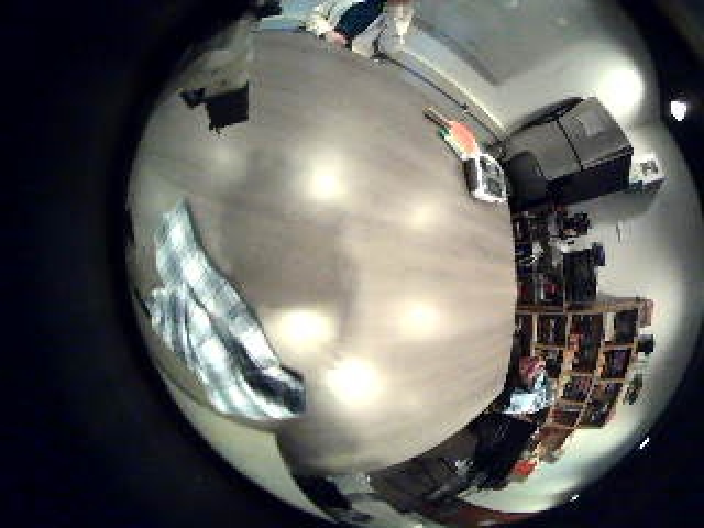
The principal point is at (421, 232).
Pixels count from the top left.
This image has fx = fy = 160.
A straight line from the spot at <306, 159> to the table @ <375, 243> would be 7.4 in long.
Relative to the camera, the spot at <460, 243> sits at a depth of 16.0 in.
The camera sees the table @ <375, 243> at a depth of 10.8 in.
Going straight from the spot at <463, 111> to the spot at <460, 243> covers 68.8 in.
The distance separating the spot at <551, 320> and the spot at <383, 333> is roughly 79.6 in.
The Euclidean distance from the spot at <445, 276> to the spot at <524, 353> measures 91.4 in.
The z-distance from the camera to the spot at <306, 159> is 9.0 in.
The spot at <383, 333> is at a depth of 9.7 in.
